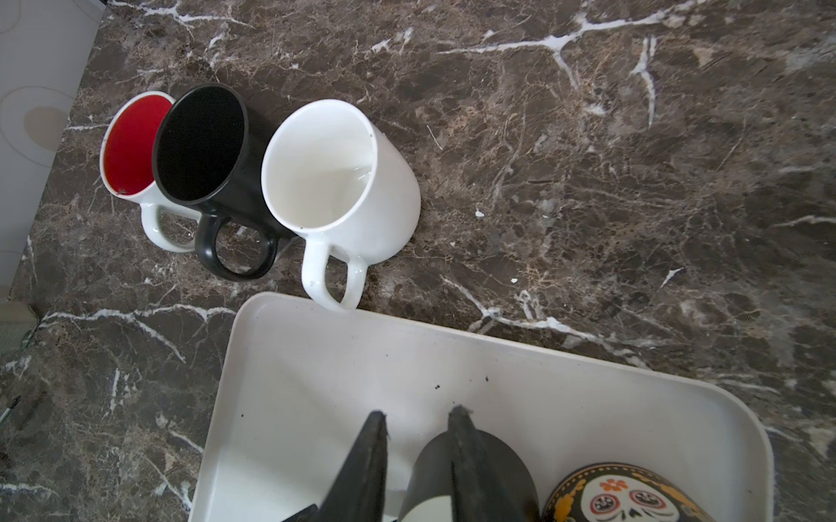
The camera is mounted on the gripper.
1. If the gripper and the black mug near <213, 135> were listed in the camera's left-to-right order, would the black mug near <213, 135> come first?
Yes
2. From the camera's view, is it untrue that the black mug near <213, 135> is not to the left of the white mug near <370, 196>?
Yes
